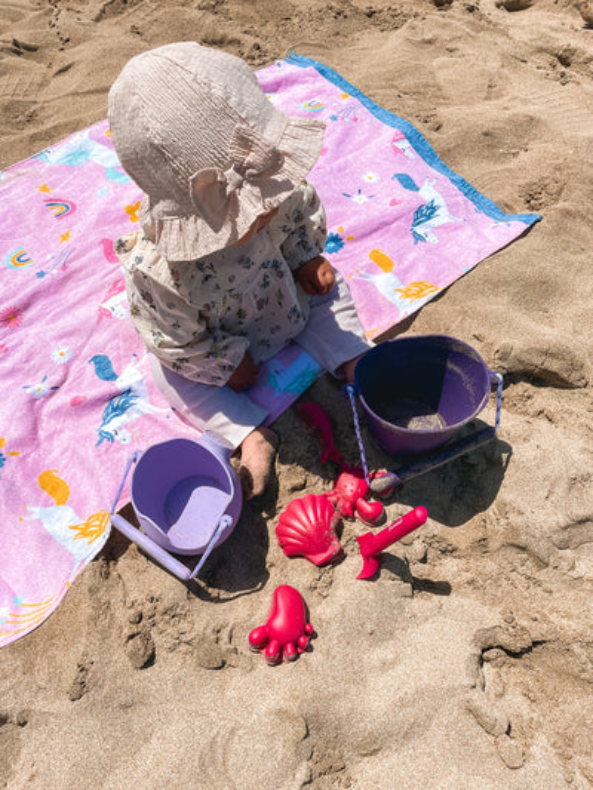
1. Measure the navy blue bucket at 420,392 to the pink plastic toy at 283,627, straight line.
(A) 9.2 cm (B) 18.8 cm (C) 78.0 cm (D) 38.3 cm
D
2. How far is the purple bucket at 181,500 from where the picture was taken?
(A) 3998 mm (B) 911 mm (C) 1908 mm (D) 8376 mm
B
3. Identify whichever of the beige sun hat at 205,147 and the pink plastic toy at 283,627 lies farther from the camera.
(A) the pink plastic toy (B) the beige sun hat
A
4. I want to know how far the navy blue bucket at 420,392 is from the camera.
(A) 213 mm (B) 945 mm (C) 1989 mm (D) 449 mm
B
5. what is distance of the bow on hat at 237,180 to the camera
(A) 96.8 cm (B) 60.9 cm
B
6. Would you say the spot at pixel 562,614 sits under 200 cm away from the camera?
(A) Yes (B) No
A
